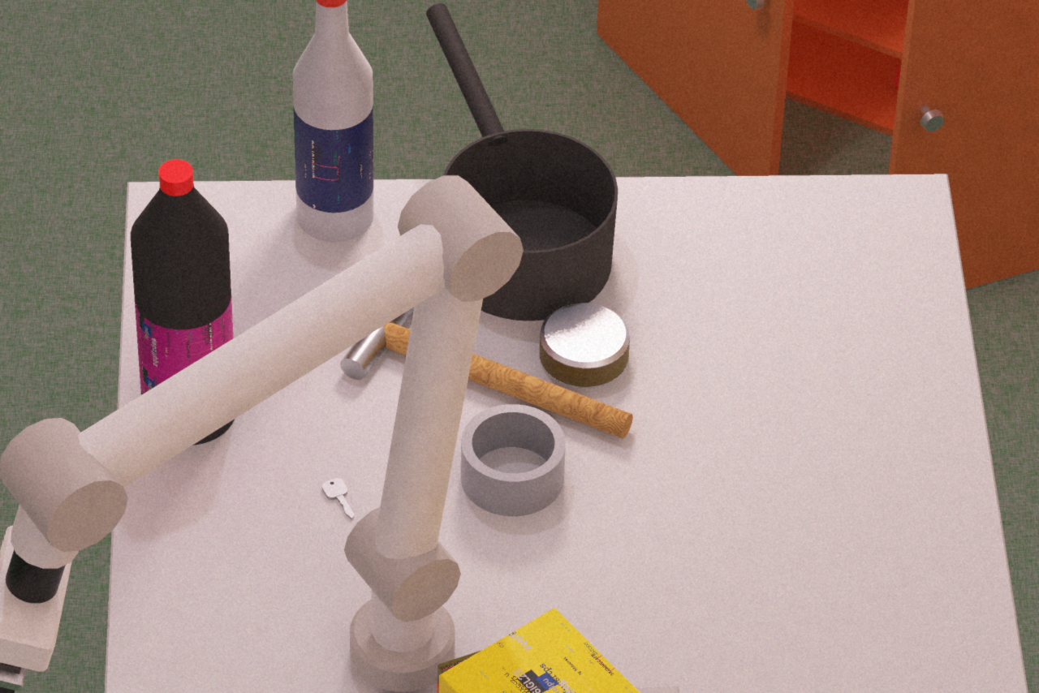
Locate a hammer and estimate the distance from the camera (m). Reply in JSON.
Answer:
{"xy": [493, 380], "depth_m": 3.812}

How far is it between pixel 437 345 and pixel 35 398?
1576 millimetres

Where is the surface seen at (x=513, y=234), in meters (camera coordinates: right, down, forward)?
(-0.005, -0.090, 3.245)

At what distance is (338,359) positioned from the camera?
385.3 centimetres

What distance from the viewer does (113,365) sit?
484.6cm

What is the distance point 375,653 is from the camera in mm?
3561

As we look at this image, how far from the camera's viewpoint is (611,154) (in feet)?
16.78

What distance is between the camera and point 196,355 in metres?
3.69

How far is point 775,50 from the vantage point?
191.96 inches

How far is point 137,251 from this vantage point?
361.8 centimetres

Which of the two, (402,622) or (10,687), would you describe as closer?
(10,687)

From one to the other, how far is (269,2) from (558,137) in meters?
1.43

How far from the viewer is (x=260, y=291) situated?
154.06 inches

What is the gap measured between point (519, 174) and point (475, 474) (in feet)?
1.31

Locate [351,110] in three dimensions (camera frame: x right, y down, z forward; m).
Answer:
(-0.158, -0.223, 3.842)

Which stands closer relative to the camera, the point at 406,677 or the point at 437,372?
the point at 437,372

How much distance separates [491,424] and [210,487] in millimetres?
265

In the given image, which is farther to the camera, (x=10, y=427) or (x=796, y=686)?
(x=10, y=427)
